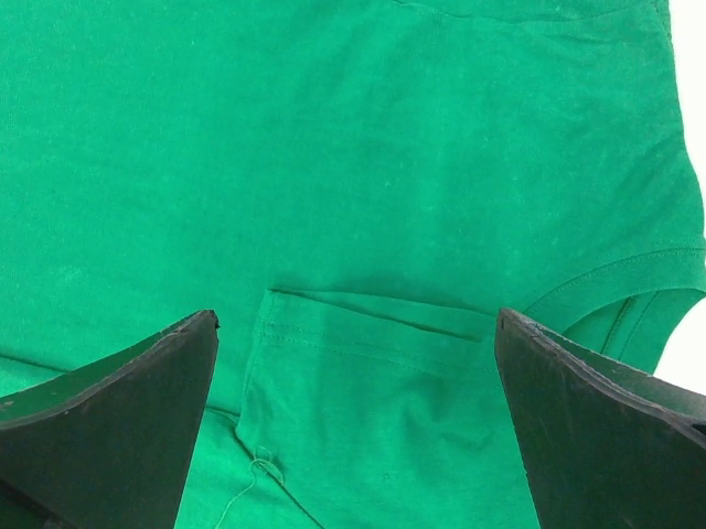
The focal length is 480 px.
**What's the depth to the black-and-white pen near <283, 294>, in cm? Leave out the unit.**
Black-and-white pen not visible.

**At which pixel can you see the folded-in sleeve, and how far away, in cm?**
<378, 364>, 23.0 cm

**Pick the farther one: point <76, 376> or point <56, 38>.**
point <56, 38>

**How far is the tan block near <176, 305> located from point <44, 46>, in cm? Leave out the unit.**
Not in this picture.

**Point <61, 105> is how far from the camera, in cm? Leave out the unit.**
24.8

